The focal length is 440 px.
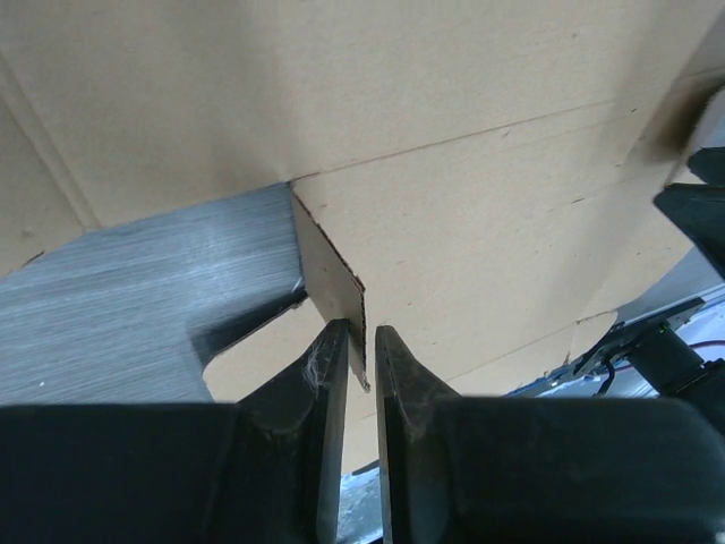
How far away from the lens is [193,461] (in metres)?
0.032

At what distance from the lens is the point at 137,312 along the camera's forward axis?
16.7 cm

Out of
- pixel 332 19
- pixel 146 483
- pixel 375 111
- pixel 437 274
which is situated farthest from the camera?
pixel 437 274

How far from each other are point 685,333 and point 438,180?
2.119 ft

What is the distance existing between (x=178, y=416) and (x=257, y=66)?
0.111 meters

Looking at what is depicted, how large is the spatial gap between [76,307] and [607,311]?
1.448ft

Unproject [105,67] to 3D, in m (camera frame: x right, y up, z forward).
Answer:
(-0.062, 0.050, 0.105)

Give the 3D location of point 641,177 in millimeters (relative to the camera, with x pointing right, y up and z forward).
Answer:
(166, 58, 262)

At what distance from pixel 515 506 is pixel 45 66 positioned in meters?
0.126

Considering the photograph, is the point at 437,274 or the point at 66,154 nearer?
the point at 66,154

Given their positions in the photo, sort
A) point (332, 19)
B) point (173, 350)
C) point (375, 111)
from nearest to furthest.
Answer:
point (332, 19) < point (375, 111) < point (173, 350)

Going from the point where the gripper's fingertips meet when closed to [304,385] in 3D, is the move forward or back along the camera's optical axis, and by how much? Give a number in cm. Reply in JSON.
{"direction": "back", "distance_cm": 6.0}

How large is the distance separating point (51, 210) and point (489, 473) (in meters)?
0.138

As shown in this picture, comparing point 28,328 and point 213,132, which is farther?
point 28,328

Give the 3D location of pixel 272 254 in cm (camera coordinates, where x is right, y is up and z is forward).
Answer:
(-3.6, 0.8, 17.6)

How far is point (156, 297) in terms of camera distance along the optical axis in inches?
6.51

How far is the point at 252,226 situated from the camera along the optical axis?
16.1 cm

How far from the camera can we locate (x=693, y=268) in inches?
17.85

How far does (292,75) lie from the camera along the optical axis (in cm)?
12.6

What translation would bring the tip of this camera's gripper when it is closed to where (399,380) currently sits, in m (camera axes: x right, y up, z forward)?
(0.010, -0.005, -0.057)

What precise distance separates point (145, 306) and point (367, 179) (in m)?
0.096

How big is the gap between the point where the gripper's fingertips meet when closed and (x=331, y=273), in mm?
19

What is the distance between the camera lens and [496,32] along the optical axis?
0.475ft

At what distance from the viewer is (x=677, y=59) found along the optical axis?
19.6 cm

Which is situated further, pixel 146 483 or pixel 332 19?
pixel 332 19

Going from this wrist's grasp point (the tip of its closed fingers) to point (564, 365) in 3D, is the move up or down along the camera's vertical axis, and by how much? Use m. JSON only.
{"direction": "down", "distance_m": 0.087}

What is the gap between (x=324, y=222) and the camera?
6.86 inches
